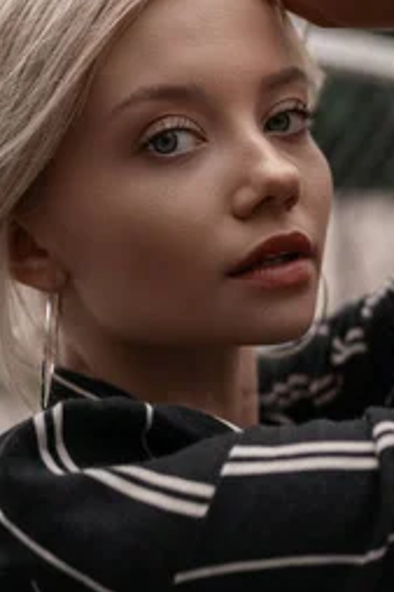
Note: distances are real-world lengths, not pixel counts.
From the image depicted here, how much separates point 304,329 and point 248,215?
0.09 m

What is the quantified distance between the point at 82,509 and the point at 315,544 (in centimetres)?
13

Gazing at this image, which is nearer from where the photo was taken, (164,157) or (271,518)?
(271,518)

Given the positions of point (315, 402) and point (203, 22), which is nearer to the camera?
point (203, 22)

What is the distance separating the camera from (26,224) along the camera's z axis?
919 millimetres

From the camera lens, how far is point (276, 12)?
878 mm

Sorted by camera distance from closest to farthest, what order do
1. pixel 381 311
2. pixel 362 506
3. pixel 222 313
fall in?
pixel 362 506 → pixel 222 313 → pixel 381 311

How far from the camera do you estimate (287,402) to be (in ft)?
3.82

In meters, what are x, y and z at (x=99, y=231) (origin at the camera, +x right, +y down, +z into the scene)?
(-0.06, -0.04, 0.84)

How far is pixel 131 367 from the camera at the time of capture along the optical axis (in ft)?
2.95

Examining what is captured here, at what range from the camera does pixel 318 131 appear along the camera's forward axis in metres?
3.20

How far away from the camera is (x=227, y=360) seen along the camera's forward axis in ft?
3.03

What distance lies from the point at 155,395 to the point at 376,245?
1693 millimetres

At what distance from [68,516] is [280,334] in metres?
0.20

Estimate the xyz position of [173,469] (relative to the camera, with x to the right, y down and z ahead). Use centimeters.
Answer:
(-1, 10, 70)

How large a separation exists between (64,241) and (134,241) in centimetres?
8

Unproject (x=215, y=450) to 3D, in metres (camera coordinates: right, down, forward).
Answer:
(0.01, 0.09, 0.71)

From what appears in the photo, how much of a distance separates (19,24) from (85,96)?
0.30 ft

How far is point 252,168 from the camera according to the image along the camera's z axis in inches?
31.5

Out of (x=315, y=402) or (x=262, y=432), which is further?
(x=315, y=402)

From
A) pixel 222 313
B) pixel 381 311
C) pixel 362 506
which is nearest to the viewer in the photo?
pixel 362 506

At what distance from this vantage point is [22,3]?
0.90 m

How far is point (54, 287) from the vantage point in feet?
3.06
